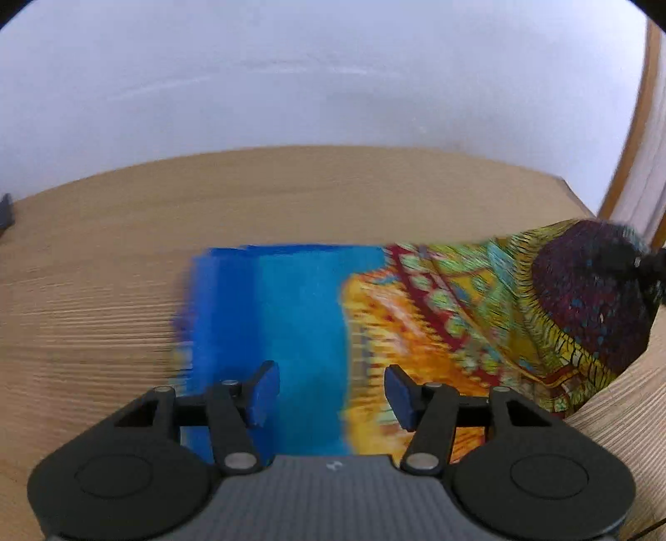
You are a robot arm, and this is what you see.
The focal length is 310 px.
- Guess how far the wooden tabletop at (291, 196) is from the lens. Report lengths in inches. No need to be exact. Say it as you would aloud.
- fourteen inches
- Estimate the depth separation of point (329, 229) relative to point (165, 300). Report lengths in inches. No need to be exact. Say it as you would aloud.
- three inches
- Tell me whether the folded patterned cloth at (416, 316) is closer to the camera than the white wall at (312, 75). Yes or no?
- yes
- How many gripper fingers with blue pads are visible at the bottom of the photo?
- There are two gripper fingers with blue pads visible.
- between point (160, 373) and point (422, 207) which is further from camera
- point (422, 207)
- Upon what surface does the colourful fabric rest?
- The colourful fabric rests on a wooden tabletop.
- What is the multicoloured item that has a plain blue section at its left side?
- A patterned cloth
